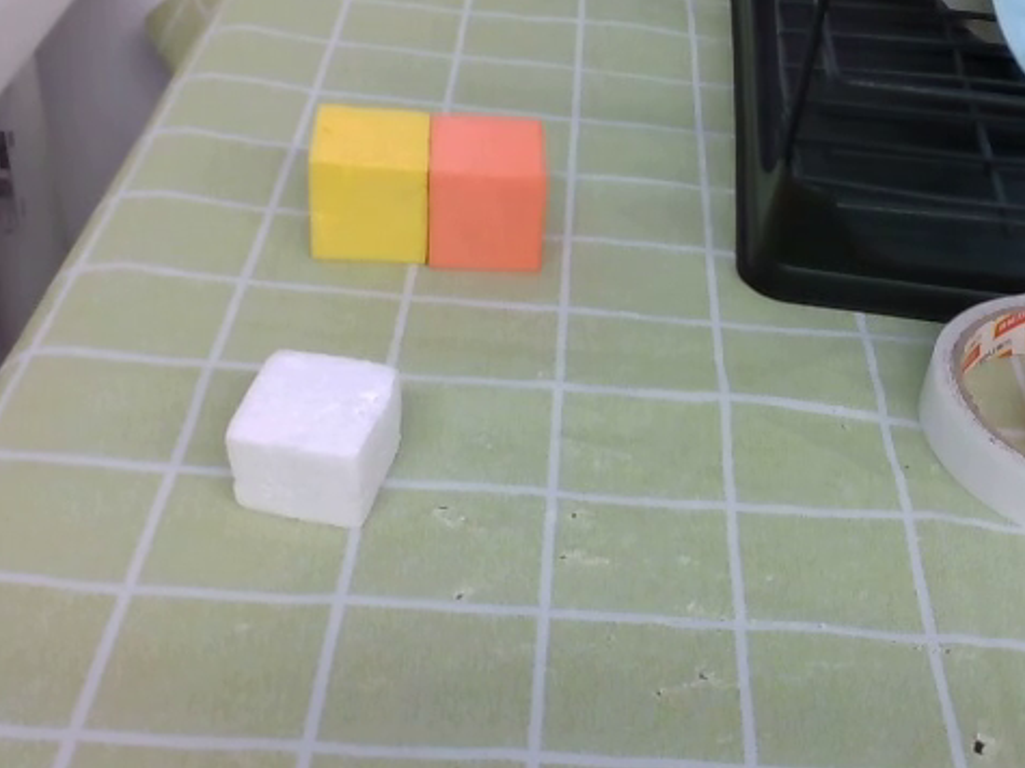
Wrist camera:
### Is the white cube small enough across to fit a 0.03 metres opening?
no

